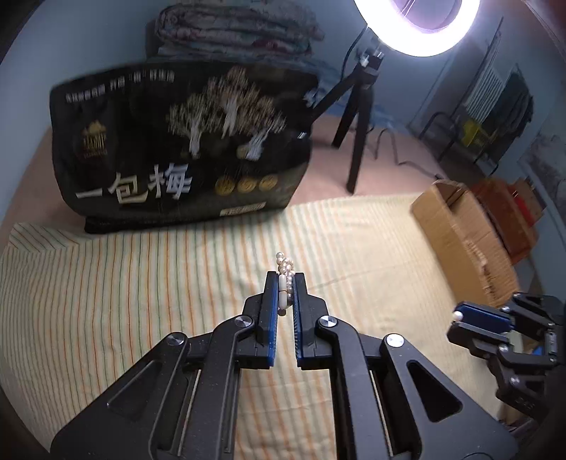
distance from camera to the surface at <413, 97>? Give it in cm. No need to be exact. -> It's about 151 cm away.
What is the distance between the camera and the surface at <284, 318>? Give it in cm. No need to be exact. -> The camera is 17 cm from the surface at <284, 318>.
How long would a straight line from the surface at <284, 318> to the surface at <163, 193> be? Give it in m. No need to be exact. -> That's roughly 0.15 m.
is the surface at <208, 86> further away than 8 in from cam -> No
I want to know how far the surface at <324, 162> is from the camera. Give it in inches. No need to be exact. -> It's about 13 in away.
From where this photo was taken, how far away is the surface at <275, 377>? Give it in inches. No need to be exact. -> It's about 6 in away.
